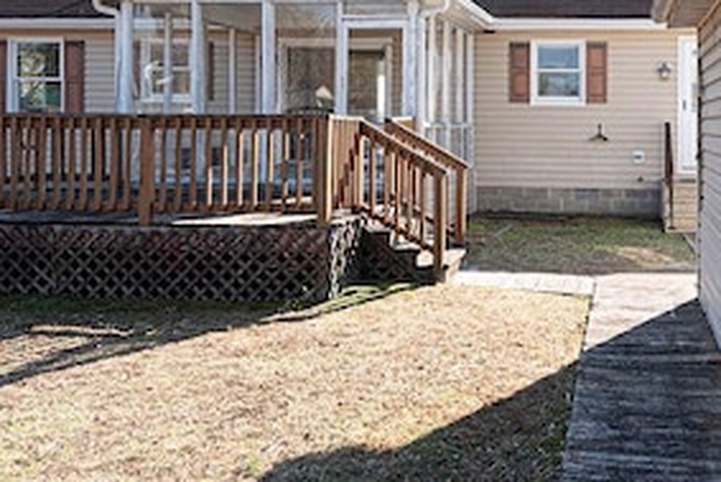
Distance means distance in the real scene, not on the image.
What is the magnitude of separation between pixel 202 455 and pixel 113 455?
1.42 feet

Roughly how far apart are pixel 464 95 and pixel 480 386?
8.32m

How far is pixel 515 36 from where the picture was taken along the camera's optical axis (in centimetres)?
1315

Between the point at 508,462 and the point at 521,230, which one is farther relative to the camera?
the point at 521,230

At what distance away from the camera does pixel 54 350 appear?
242 inches

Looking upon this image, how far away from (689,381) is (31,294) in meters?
5.78

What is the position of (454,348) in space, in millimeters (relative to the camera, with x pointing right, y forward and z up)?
(689, 5977, -759)

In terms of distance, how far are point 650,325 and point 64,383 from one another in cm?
426

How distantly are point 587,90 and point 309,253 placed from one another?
725 centimetres

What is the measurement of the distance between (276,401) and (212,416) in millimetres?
408

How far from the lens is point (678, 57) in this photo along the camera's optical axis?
1272 centimetres

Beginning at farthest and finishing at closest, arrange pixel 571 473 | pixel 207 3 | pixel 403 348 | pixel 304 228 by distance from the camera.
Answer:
1. pixel 207 3
2. pixel 304 228
3. pixel 403 348
4. pixel 571 473

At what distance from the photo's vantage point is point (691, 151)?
42.2ft

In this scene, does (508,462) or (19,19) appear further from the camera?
(19,19)

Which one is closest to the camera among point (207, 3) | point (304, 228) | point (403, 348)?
point (403, 348)

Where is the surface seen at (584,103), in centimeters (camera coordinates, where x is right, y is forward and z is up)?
(363, 1295, 223)

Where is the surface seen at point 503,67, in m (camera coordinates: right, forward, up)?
(2.37, 13.27, 2.87)

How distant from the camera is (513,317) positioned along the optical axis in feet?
22.4

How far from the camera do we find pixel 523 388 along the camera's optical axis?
5051 mm

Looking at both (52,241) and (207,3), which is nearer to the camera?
(52,241)

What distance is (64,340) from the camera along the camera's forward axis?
21.0ft

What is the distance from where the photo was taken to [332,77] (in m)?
13.6

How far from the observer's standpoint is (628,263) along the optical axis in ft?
30.7
